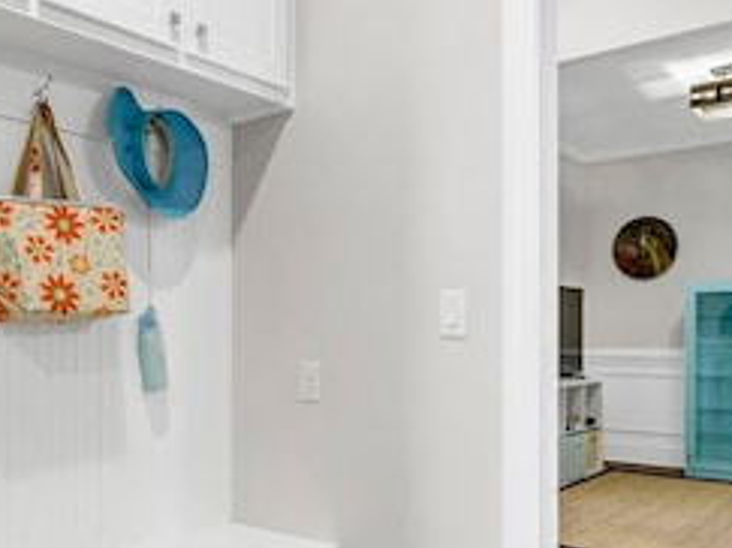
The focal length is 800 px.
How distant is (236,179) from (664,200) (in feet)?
16.9

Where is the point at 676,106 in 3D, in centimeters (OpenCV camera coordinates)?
(216, -113, 581)

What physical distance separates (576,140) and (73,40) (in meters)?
5.44

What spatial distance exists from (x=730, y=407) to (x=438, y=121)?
5.01 metres

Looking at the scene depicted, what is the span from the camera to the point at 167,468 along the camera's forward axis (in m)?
2.38

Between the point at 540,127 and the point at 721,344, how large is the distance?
5.04 meters

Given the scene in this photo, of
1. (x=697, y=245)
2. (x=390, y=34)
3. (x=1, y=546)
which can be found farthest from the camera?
(x=697, y=245)

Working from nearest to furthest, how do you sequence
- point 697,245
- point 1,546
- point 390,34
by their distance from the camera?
point 1,546 → point 390,34 → point 697,245

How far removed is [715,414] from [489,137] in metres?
5.03

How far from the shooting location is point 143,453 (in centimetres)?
231

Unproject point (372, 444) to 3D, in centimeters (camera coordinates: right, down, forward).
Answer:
(1, 49, 224)

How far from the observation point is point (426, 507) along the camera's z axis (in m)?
2.12

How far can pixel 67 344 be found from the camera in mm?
2149

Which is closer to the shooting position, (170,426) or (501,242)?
(501,242)

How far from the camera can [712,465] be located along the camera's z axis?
20.2 ft

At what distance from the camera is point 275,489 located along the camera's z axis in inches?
96.7

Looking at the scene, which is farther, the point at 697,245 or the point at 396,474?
the point at 697,245

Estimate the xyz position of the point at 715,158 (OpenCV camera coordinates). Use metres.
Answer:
(2.81, -0.90, 6.70)

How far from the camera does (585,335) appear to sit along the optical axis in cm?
719

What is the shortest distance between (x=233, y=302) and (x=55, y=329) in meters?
0.64

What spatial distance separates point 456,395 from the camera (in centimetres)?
208

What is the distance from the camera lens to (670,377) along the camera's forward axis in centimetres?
669

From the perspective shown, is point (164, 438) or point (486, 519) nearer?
point (486, 519)
